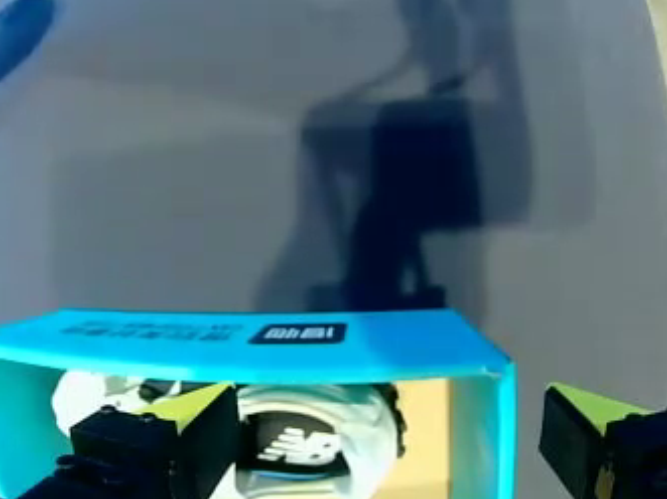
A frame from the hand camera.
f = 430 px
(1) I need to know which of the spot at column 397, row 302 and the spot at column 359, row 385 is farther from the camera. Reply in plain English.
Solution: The spot at column 397, row 302, by depth.
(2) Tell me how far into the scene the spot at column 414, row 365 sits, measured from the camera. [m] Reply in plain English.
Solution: Estimated at 0.190 meters.
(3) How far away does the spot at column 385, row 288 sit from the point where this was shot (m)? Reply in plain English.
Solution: Maybe 0.327 meters.
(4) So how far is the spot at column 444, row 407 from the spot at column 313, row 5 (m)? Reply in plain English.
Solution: 0.357 meters
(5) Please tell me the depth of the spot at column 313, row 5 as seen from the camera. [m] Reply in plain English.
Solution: 0.325 meters from the camera.
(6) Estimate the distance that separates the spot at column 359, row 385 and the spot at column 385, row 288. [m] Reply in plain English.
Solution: My estimate is 0.093 meters.
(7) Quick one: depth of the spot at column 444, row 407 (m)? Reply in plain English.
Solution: 0.321 meters or so.
